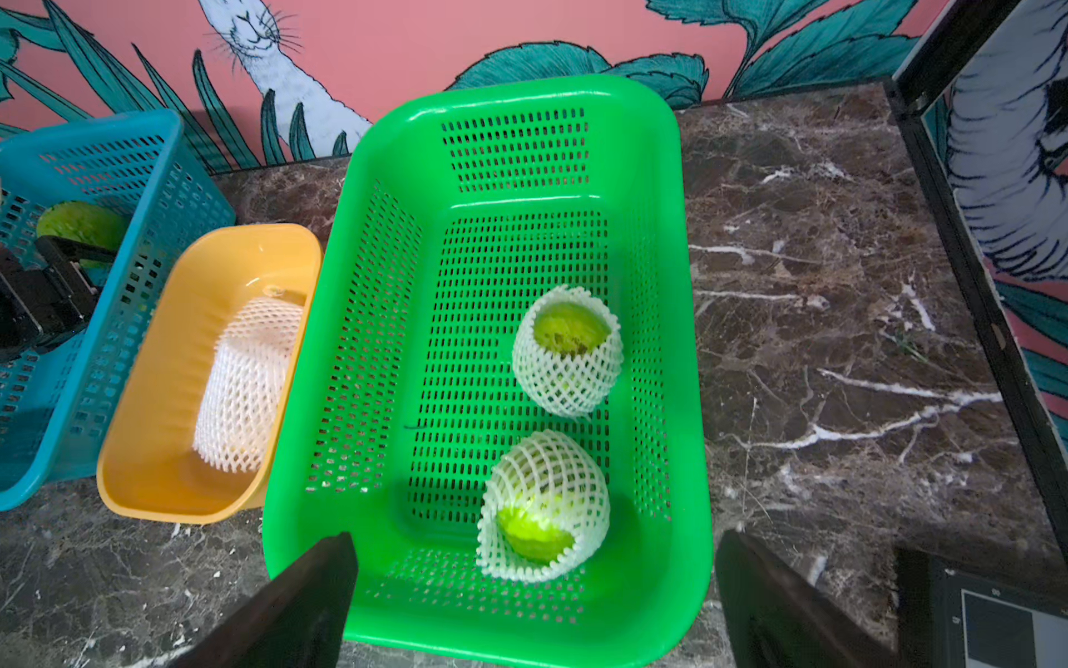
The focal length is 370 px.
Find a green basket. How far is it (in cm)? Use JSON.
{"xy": [520, 98], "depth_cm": 31.1}
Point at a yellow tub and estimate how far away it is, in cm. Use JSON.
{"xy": [144, 416], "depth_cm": 33.2}
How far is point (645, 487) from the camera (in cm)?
25.4
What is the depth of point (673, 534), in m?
0.199
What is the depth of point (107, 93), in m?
0.423
